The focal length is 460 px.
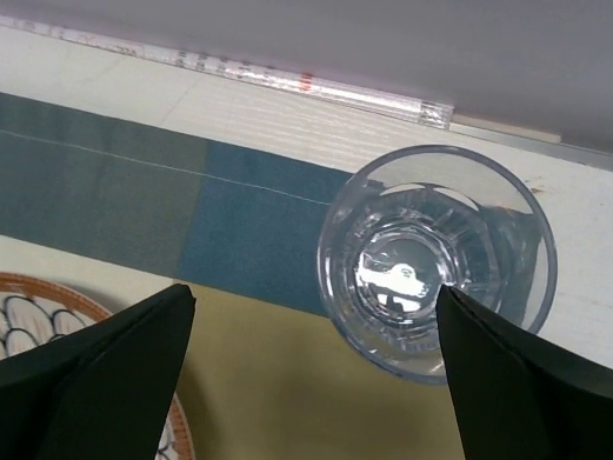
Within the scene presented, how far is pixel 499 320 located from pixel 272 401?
0.156 metres

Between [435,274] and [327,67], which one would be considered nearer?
[435,274]

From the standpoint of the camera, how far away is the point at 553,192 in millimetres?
244

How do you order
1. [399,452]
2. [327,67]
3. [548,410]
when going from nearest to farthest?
[548,410]
[399,452]
[327,67]

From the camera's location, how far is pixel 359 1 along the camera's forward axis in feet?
0.637

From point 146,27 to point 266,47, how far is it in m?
0.069

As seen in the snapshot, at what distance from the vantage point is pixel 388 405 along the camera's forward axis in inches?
9.06

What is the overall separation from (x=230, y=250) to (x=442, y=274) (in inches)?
4.44

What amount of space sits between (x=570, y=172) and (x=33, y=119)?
0.303m

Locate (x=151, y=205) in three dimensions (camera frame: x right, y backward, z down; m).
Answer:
(-0.085, -0.257, -0.013)

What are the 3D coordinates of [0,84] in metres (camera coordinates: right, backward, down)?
(-0.176, -0.277, -0.084)

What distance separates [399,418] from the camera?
0.229 m

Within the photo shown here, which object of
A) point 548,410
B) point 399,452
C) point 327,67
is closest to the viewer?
point 548,410

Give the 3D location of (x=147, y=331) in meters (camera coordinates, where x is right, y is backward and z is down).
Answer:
(-0.039, -0.115, 0.025)

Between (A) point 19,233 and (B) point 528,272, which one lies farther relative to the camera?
(A) point 19,233

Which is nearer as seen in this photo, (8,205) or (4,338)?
(4,338)

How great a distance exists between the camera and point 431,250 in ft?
0.764

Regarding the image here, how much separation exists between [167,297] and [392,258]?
0.433 ft

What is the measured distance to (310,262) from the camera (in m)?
0.246

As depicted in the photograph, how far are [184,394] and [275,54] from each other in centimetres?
18.7

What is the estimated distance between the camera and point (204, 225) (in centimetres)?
25.3

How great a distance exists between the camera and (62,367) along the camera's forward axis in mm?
83

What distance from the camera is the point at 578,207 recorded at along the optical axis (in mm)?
241
